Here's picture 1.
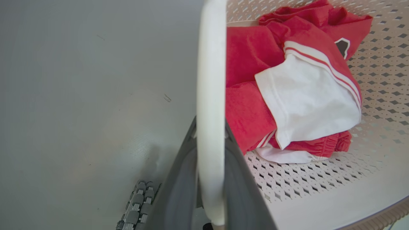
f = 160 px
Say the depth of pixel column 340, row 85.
6 inches
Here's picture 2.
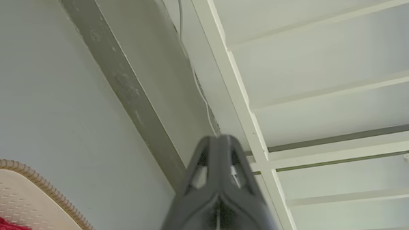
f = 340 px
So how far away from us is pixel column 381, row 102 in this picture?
38 inches
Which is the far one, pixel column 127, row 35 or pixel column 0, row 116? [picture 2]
Pixel column 127, row 35
